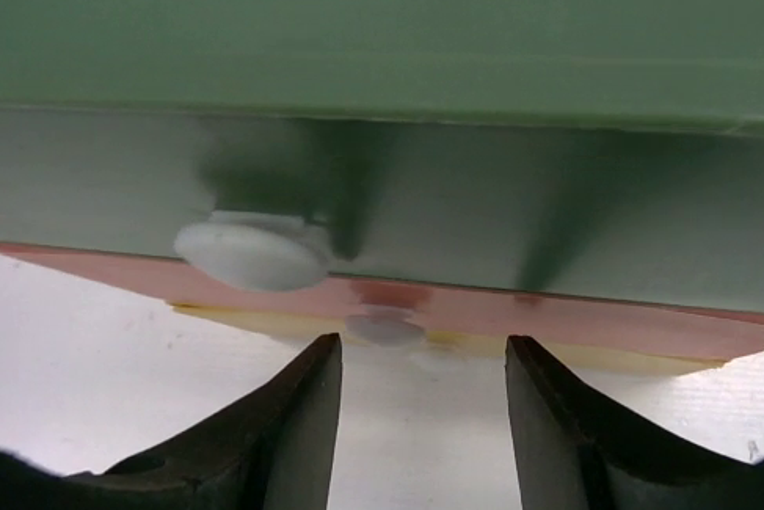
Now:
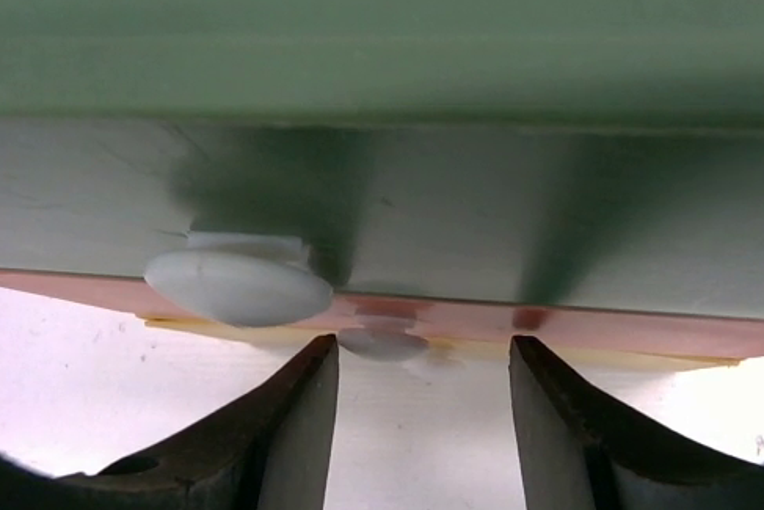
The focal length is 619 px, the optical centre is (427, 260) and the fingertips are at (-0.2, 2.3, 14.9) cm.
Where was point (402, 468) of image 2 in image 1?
[403, 456]
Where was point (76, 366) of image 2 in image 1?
[108, 352]
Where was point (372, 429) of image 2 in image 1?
[375, 418]
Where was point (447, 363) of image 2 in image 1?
[447, 356]
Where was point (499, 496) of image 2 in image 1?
[497, 488]
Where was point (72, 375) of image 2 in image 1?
[105, 361]
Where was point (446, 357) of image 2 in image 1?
[446, 350]
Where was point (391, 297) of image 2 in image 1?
[393, 281]
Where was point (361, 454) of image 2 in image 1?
[365, 442]
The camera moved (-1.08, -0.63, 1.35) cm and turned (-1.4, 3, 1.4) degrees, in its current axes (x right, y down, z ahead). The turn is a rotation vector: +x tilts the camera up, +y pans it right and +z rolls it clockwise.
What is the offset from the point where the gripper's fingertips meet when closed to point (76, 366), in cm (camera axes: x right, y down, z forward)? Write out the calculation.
Match in image 1: (108, 352)
Lens distortion: small
With the camera's turn undone = (108, 352) rotated by (1.4, -3, -1.4) degrees = (69, 347)
Parallax in y = 347 - 366 = -19 px
Pixels from centre = 347 - 260 = 87 px
Depth = (focal length * move down - pixels from centre * move ahead) / parallax = (619 * (-0.63) - 87 * 1.35) / (-19) = (-389.97 - 117.45) / (-19) = -507.42 / (-19) = 26.7 cm
Right of the camera ~ -15.4 cm
Down from the camera ~ 4.6 cm
Offset = (right, down, depth) - fingertips = (-15.4, 4.6, 26.7) - (-0.2, 2.3, 14.9) = (-15.2, 2.3, 11.8) cm
Between the fingers? no
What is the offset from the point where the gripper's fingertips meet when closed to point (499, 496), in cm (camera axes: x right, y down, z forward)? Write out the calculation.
Match in image 1: (497, 488)
Lens distortion: small
With the camera's turn undone = (497, 488) rotated by (1.4, -3, -1.4) degrees = (469, 469)
Parallax in x = 469 - 499 = -30 px
Pixels from centre = 469 - 427 = 42 px
Depth = (focal length * move right - pixels from centre * move ahead) / parallax = (619 * (-1.08) - 42 * 1.35) / (-30) = (-668.52 - 56.7) / (-30) = -725.22 / (-30) = 24.2 cm
Right of the camera = (x - centre x) * depth / focal length = (499 - 427) * 24.2 / 619 = 2.8 cm
Down from the camera = (y - centre y) * depth / focal length = (496 - 260) * 24.2 / 619 = 9.2 cm
Offset = (right, down, depth) - fingertips = (2.8, 9.2, 24.2) - (-0.2, 2.3, 14.9) = (3.0, 6.9, 9.3) cm
Between the fingers? no
